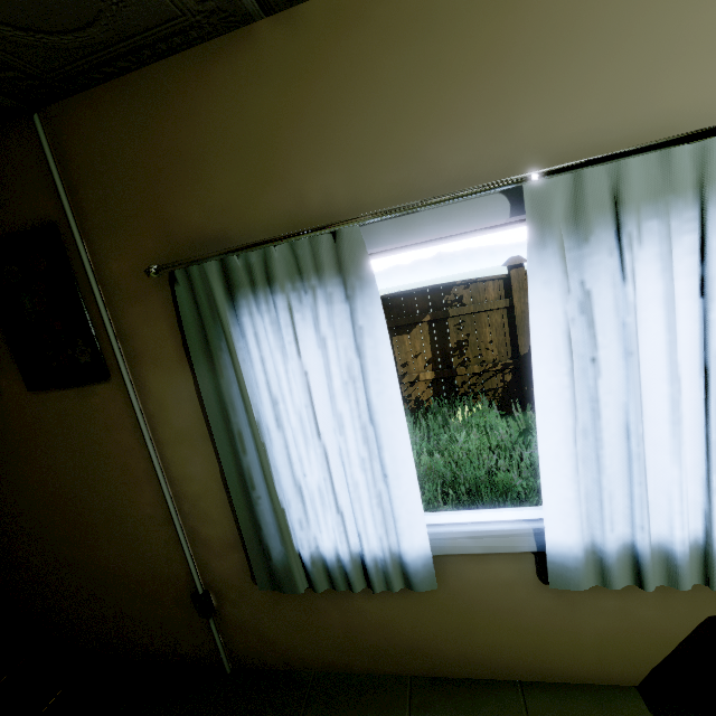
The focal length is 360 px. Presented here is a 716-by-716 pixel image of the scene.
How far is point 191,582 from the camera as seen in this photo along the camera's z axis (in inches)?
73.9

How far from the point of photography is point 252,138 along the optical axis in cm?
129

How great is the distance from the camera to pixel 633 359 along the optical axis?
1.17 meters

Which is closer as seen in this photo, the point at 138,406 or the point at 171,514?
the point at 138,406

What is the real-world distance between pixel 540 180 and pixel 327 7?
2.89 feet

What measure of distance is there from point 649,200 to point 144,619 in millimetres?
2991

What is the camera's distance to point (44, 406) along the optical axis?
5.82 ft

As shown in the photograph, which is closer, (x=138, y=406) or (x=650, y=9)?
(x=650, y=9)

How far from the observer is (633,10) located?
1.02m

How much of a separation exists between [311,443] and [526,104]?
4.58 ft

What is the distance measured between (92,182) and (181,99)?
512 millimetres

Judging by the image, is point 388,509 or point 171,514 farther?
point 171,514

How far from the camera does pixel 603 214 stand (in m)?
1.10

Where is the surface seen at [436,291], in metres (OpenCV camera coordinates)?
(1.31, -1.10, 5.94)

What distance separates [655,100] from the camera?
1.05 m

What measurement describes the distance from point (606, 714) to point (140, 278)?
264 cm

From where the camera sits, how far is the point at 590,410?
125 centimetres

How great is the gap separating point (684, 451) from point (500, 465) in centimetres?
306

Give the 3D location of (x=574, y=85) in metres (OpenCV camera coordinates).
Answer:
(0.65, -0.82, 1.08)

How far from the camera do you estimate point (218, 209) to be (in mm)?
1375

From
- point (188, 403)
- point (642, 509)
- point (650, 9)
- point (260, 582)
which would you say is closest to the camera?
point (650, 9)

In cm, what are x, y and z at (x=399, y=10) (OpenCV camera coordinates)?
(13, -108, 112)

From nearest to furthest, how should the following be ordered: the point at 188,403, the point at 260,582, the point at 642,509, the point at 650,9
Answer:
1. the point at 650,9
2. the point at 642,509
3. the point at 188,403
4. the point at 260,582
